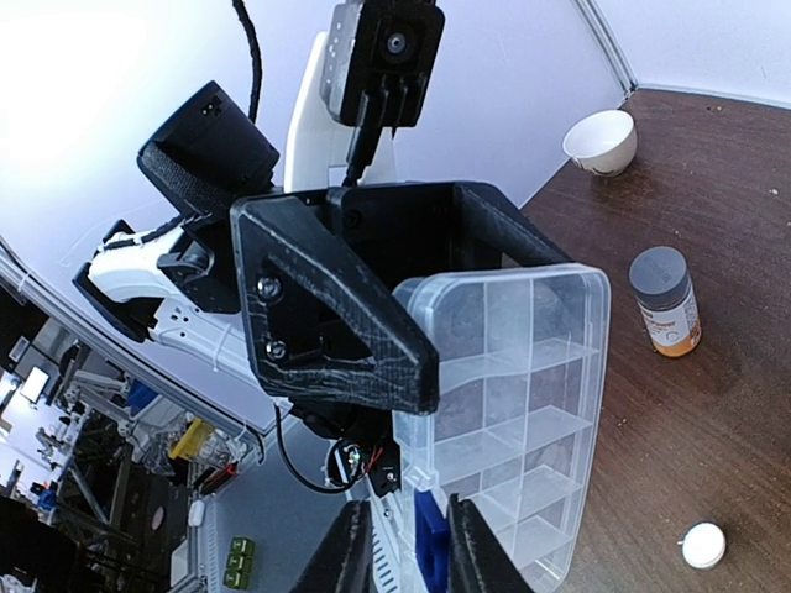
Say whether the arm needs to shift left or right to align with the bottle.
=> Right.
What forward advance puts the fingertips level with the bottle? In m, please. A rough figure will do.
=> About 0.21 m.
